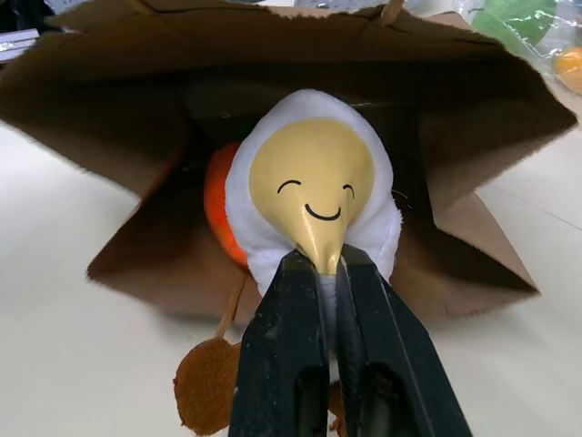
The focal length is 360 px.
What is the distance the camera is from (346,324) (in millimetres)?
71

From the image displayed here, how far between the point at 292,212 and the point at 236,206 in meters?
0.03

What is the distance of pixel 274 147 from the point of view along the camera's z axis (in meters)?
0.11

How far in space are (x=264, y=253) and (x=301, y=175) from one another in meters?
0.03

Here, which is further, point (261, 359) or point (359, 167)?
point (359, 167)

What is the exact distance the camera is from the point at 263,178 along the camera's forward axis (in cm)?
10.7

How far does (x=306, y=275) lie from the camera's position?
7.6 cm

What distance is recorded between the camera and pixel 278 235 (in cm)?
10.5

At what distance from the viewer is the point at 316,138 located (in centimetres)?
10.7

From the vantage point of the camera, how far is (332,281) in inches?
3.24

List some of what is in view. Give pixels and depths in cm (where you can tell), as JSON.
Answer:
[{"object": "white egg plush", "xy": [309, 183], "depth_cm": 9.8}, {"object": "carrot", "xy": [216, 205]}]

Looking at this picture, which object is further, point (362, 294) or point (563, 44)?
point (563, 44)

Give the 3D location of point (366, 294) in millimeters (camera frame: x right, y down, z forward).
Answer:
(16, 15, 71)

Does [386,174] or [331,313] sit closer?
[331,313]

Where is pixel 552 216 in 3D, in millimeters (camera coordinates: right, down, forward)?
(167, -2, 222)

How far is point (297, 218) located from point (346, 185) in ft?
0.06

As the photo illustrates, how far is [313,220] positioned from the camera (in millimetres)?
90
